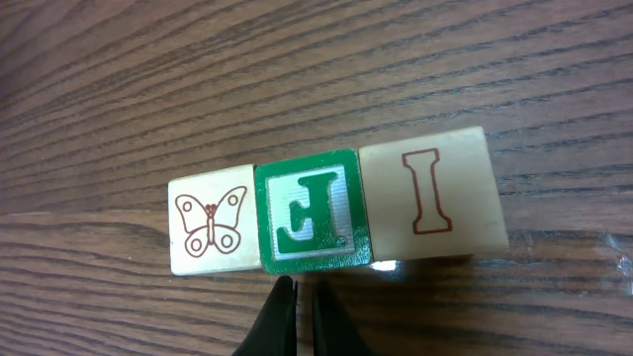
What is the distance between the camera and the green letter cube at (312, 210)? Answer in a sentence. It's 8.4cm away.
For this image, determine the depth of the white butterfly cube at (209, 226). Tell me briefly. 9.3cm or so.
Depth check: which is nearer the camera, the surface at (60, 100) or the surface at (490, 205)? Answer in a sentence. The surface at (490, 205) is nearer.
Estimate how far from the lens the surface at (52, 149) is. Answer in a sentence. It's about 16.2cm away.
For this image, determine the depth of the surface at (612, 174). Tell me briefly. About 9.1cm.
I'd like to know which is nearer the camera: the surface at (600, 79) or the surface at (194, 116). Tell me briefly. Closer: the surface at (600, 79)
